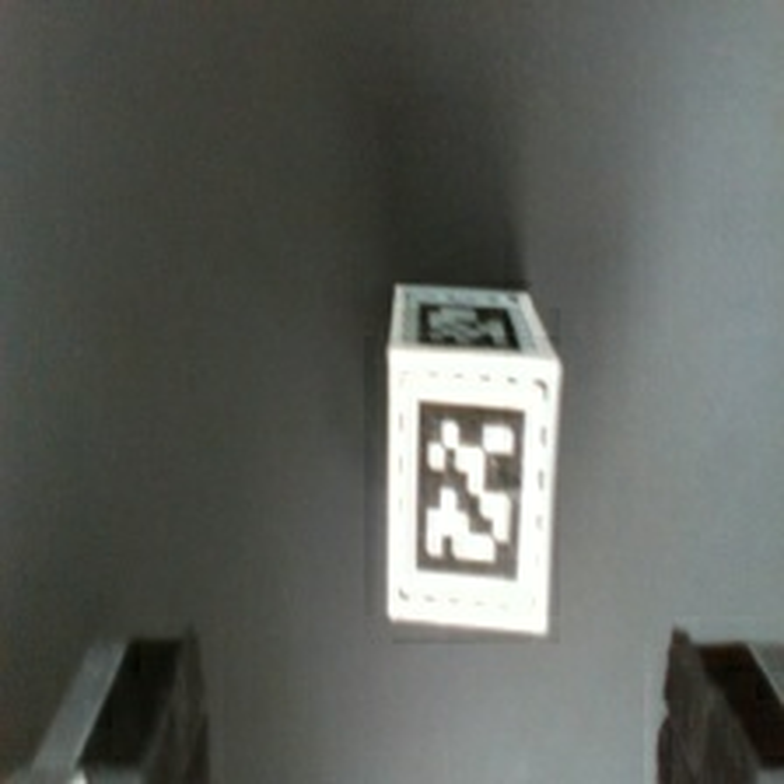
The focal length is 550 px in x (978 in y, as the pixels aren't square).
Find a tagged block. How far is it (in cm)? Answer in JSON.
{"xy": [474, 376], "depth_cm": 9.9}
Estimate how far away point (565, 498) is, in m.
0.135
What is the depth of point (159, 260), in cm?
12.9
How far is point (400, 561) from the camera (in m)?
0.106
